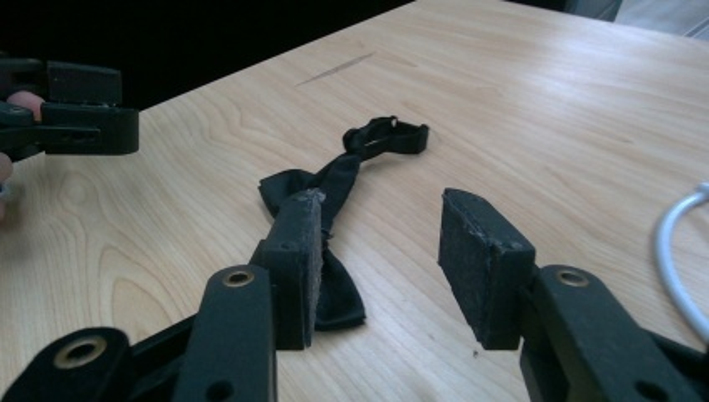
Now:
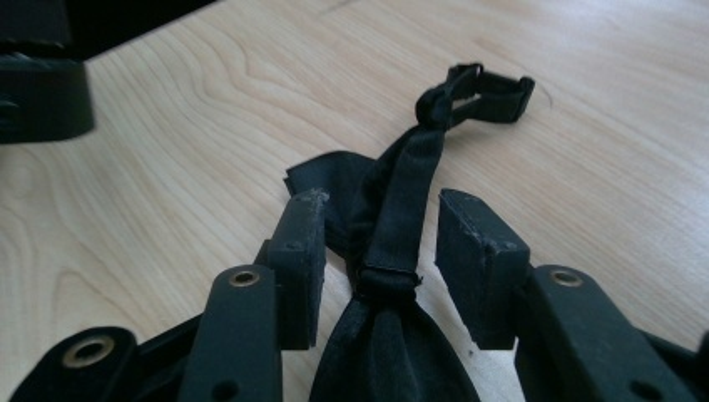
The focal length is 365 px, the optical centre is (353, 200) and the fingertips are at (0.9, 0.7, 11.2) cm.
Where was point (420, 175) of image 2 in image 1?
[342, 182]
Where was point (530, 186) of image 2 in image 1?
[422, 193]
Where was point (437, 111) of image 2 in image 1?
[355, 142]
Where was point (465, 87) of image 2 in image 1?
[383, 131]
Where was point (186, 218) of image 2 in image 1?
[191, 214]
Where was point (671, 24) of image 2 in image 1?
[535, 93]
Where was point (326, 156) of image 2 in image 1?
[285, 173]
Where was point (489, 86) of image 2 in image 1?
[401, 130]
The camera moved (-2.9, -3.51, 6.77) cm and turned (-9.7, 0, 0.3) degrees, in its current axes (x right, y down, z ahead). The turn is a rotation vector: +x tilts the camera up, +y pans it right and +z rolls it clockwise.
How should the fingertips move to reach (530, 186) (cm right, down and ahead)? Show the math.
Match in image 1: (422, 193)
Lens distortion: small
With the camera's turn undone = (422, 193) rotated by (9.7, 0, -0.3) degrees = (423, 130)
Disparity in x = 423 - 530 = -107 px
Pixels from centre = 423 - 353 = 70 px
Depth = (focal length · move right - pixels from centre · move ahead) / disparity = (365 · (-2.9) - 70 · 6.77) / (-107) = (-1058.5 - 473.9) / (-107) = -1532.4 / (-107) = 14.3 cm
Right of the camera = (x - centre x) · depth / focal length = (530 - 353) · 14.3 / 365 = 6.9 cm
Down from the camera = (y - centre y) · depth / focal length = (186 - 200) · 14.3 / 365 = -0.5 cm
From the fingertips = (right, down, depth) - fingertips = (6.9, -0.5, 14.3) - (0.9, 0.7, 11.2) = (6.0, -1.2, 3.1) cm
If I closed now, would that point be between the fingertips? no
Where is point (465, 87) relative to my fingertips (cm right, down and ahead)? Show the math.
Match in image 1: (383, 131)
Lens distortion: small
With the camera's turn undone = (383, 131) rotated by (9.7, 0, -0.3) degrees = (384, 64)
Disparity in x = 384 - 465 = -81 px
Pixels from centre = 384 - 353 = 31 px
Depth = (focal length · move right - pixels from centre · move ahead) / disparity = (365 · (-2.9) - 31 · 6.77) / (-81) = (-1058.5 - 209.87) / (-81) = -1268.37 / (-81) = 15.7 cm
Right of the camera = (x - centre x) · depth / focal length = (465 - 353) · 15.7 / 365 = 4.8 cm
Down from the camera = (y - centre y) · depth / focal length = (87 - 200) · 15.7 / 365 = -4.9 cm
From the fingertips = (right, down, depth) - fingertips = (4.8, -4.9, 15.7) - (0.9, 0.7, 11.2) = (3.9, -5.6, 4.5) cm
If I closed now, would that point be between the fingertips? no
